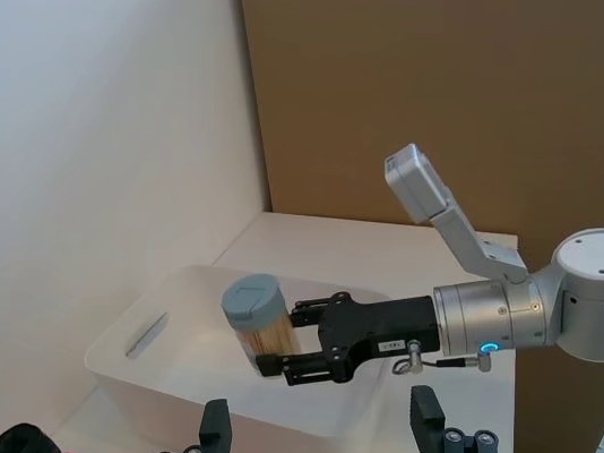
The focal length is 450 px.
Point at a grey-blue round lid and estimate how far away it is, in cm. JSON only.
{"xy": [252, 301], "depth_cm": 36.5}
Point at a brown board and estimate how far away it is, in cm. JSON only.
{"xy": [529, 96], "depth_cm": 66.8}
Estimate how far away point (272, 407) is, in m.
0.521
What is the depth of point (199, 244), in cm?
76.7
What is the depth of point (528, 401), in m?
0.993
